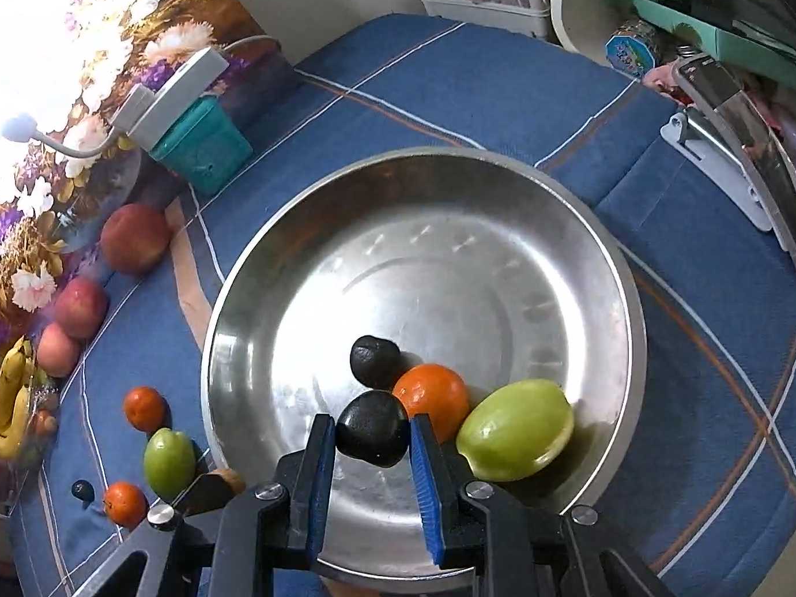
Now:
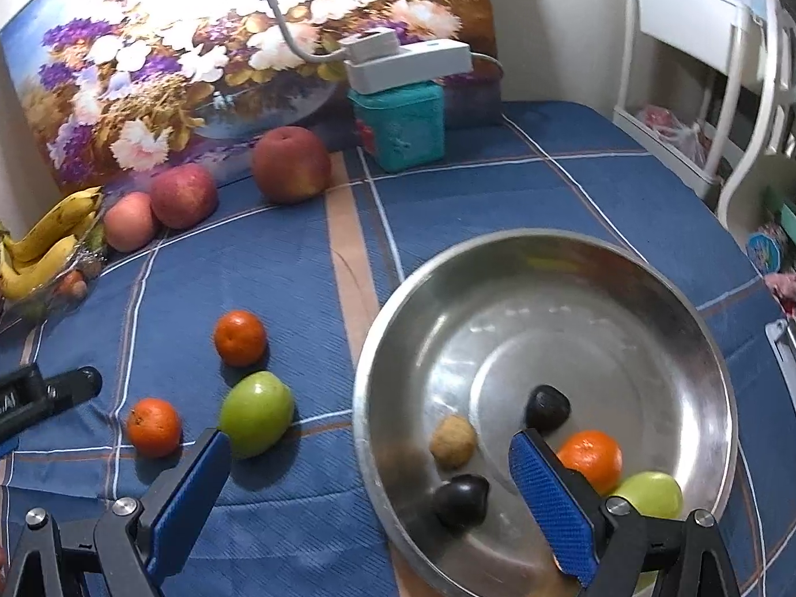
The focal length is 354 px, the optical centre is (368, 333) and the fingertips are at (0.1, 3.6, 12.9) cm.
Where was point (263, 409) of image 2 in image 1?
[161, 462]
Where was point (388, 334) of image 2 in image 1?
[213, 362]
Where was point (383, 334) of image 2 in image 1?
[208, 365]
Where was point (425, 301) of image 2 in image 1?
[239, 313]
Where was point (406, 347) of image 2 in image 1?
[237, 363]
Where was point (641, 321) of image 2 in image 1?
[471, 208]
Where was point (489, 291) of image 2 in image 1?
[298, 266]
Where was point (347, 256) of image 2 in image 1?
[190, 299]
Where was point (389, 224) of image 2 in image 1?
[214, 249]
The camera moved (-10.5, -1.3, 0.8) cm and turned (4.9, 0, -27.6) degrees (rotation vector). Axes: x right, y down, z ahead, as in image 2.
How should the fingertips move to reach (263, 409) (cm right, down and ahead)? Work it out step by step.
Match in image 1: (161, 462)
Lens distortion: too large to triangulate
Estimated depth ~ 18.0 cm
Right of the camera ~ -5.6 cm
Down from the camera ~ 4.0 cm
From the fingertips = (right, down, depth) - fingertips = (-5.6, 4.0, 18.0) - (0.1, 3.6, 12.9) = (-5.7, 0.4, 5.1) cm
Between the fingers? no
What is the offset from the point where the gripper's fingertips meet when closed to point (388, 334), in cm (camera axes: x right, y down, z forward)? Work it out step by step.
Match in image 1: (213, 362)
Lens distortion: small
With the camera's turn undone = (213, 362) rotated by (-4.9, 0, 27.6) degrees = (210, 316)
Parallax in x = 210 - 388 = -178 px
Pixels from centre = 210 - 368 = -158 px
Depth = (focal length * move right - pixels from centre * move ahead) / parallax = (354 * (-10.5) - (-158) * 0.8) / (-178) = (-3717 - (-126.4)) / (-178) = -3590.6 / (-178) = 20.2 cm
Right of the camera = (x - centre x) * depth / focal length = (388 - 368) * 20.2 / 354 = 1.1 cm
Down from the camera = (y - centre y) * depth / focal length = (334 - 333) * 20.2 / 354 = 0.1 cm
From the fingertips = (right, down, depth) - fingertips = (1.1, 0.1, 20.2) - (0.1, 3.6, 12.9) = (1.0, -3.5, 7.3) cm
Between the fingers? no
